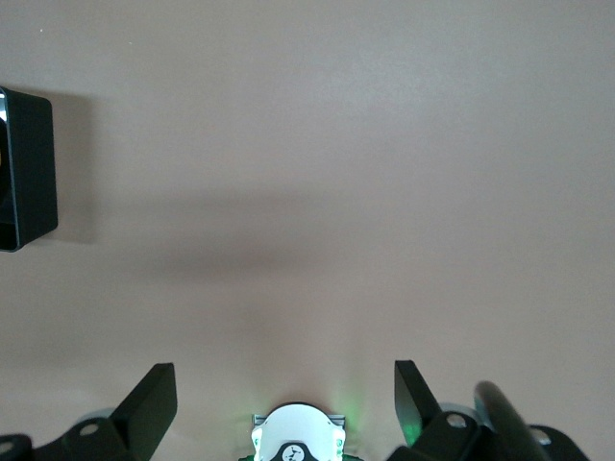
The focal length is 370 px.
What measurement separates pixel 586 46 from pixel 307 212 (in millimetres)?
495

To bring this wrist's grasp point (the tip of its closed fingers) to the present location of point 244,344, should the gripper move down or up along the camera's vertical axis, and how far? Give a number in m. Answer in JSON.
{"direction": "down", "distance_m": 0.155}

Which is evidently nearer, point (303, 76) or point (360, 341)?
point (303, 76)

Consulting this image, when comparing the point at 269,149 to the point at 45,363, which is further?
the point at 45,363

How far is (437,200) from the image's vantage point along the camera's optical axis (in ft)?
2.05

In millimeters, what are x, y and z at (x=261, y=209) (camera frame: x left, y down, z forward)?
(82, -38, 638)

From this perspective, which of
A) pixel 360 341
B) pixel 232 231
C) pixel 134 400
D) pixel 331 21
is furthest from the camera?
pixel 360 341

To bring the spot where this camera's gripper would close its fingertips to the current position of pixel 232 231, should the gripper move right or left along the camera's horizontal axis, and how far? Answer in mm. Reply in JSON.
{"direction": "left", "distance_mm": 125}

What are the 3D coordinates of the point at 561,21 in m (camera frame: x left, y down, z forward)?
(-0.375, -0.314, 0.549)

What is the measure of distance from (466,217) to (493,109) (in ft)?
0.58

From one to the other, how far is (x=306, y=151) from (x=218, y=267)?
25.8cm

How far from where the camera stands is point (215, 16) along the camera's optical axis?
22.03 inches

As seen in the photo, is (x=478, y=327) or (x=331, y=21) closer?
(x=331, y=21)

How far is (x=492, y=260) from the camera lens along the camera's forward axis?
651mm

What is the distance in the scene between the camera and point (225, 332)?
703mm

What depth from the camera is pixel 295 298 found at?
26.78 inches

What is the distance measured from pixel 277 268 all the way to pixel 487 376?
45.9cm

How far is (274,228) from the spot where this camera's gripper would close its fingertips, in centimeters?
48.9

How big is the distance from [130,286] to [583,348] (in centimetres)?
85.4

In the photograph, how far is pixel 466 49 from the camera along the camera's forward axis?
1.846 ft

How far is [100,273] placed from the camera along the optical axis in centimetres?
67.7

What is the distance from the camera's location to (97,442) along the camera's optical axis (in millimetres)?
98

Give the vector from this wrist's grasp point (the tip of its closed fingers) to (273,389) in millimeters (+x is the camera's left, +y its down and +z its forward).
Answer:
(61, 253, 571)

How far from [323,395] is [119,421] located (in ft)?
2.23

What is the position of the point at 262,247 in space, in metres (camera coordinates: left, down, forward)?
(0.083, 0.027, 0.655)

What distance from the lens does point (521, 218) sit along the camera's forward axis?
62.9 centimetres

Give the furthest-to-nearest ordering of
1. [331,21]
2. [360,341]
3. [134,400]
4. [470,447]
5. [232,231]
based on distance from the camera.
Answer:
[360,341], [232,231], [331,21], [134,400], [470,447]
